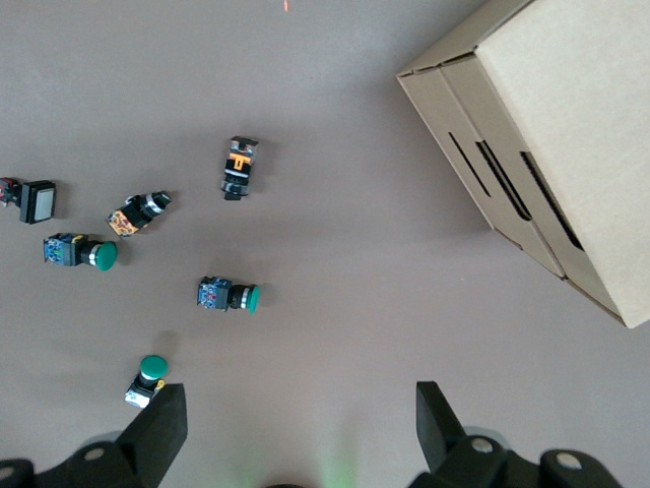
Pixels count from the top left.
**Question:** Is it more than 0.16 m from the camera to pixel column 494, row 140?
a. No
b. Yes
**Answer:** b

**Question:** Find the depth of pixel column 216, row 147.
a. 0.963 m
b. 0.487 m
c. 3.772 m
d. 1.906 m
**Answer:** b

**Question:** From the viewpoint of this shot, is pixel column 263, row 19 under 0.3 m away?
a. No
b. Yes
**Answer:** a

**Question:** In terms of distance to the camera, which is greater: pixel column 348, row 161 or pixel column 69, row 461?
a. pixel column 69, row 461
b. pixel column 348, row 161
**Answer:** b

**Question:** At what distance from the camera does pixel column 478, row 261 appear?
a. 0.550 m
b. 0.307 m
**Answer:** a

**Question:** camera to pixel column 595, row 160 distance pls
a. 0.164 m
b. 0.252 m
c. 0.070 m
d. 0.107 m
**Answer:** b

